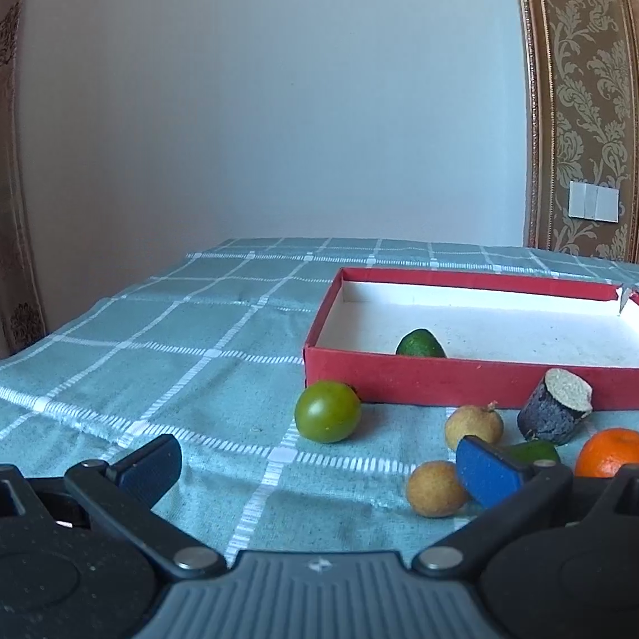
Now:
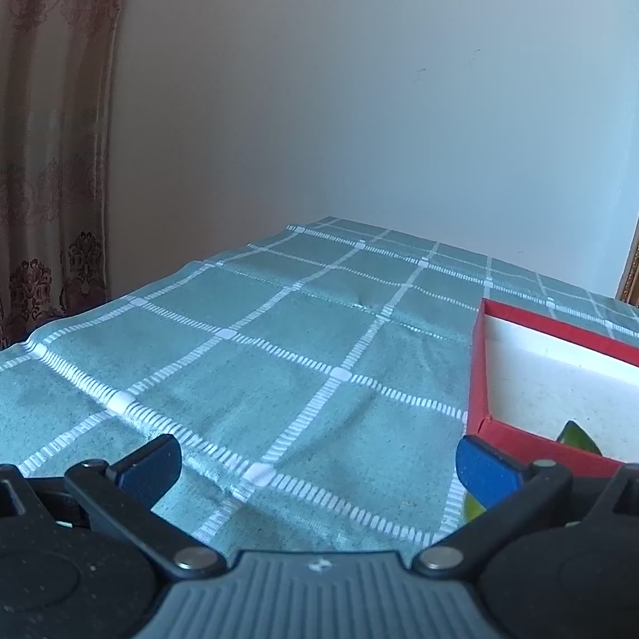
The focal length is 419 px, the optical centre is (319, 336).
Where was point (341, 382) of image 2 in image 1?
[212, 359]
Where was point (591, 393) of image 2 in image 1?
[457, 323]
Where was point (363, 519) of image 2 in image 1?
[213, 444]
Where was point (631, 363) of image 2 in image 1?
[503, 290]
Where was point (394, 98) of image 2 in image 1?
[269, 117]
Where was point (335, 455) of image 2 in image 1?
[198, 406]
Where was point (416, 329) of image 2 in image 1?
[287, 309]
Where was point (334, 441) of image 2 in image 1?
[198, 398]
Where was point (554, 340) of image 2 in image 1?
[419, 288]
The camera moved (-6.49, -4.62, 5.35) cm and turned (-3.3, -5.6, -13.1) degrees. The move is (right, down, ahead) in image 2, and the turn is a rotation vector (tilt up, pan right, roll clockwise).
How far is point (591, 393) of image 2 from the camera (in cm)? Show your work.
Same point in image 1: (457, 323)
Lens distortion: too large to triangulate
Depth by eye ≈ 28.7 cm
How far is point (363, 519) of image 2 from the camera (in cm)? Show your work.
Same point in image 1: (213, 444)
Lens distortion: too large to triangulate
Depth by eye ≈ 16.9 cm
